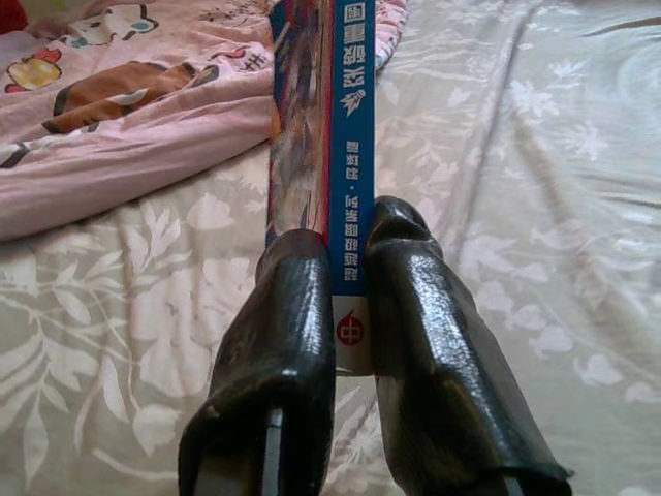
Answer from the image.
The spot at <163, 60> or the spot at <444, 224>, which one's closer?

Should be the spot at <444, 224>.

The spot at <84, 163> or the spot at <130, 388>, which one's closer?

Should be the spot at <130, 388>.

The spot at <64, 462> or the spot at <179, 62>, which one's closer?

Should be the spot at <64, 462>.

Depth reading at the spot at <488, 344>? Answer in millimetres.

That's 61 millimeters.

